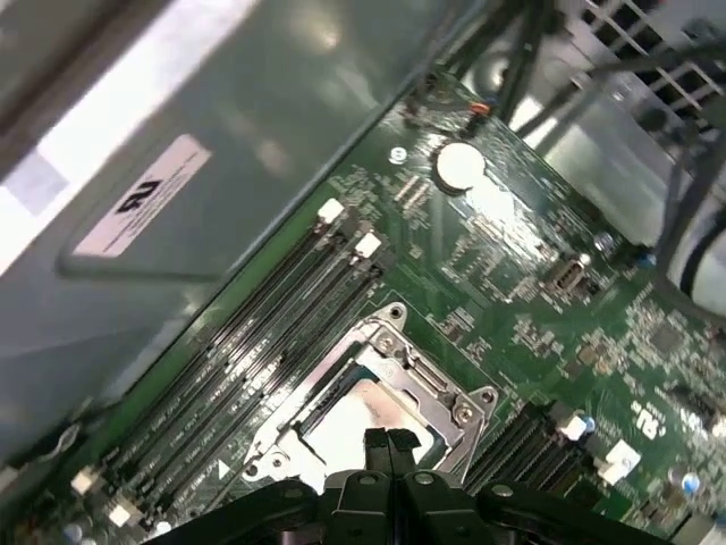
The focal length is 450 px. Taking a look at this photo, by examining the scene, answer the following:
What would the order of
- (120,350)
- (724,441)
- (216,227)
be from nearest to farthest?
(216,227) < (120,350) < (724,441)

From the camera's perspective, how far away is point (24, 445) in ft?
0.49

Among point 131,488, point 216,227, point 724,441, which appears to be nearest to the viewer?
point 216,227

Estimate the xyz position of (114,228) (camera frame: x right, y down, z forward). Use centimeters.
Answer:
(-4.7, -0.9, 8.5)

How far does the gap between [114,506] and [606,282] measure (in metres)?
0.23

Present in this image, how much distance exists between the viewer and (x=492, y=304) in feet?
0.66

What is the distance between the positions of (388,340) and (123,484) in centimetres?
12.5

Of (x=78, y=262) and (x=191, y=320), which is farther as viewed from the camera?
(x=191, y=320)

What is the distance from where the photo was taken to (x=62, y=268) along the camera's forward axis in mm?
81

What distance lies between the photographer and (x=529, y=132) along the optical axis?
217 mm

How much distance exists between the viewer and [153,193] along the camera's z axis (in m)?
0.09

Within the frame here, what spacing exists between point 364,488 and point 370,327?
0.09m

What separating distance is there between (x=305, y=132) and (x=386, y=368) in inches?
4.10

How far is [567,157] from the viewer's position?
217mm

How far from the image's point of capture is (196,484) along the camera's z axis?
7.74 inches

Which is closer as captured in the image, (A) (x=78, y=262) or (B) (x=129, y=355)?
(A) (x=78, y=262)

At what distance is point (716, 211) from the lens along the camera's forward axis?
218 mm

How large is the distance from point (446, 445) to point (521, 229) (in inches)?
3.97

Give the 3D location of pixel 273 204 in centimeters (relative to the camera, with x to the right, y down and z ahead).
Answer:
(-3.3, -2.8, 17.2)

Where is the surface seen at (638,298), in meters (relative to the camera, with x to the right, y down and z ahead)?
(0.127, 0.009, 0.204)

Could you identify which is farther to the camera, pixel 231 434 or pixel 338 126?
pixel 231 434

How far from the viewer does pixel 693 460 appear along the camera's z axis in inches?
8.07
